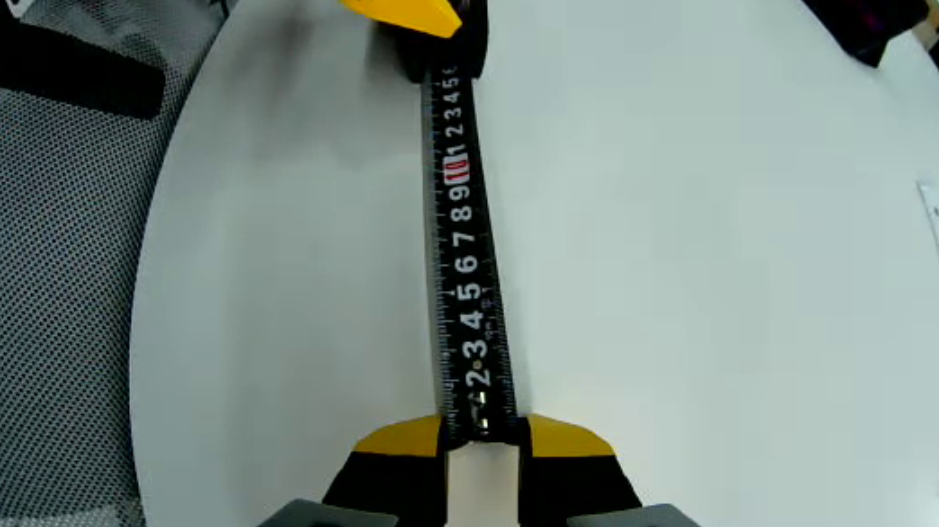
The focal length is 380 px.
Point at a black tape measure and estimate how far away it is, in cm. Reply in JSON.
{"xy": [477, 398], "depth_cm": 11.1}
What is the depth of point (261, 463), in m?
0.12
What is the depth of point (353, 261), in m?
0.15
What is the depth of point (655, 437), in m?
0.12
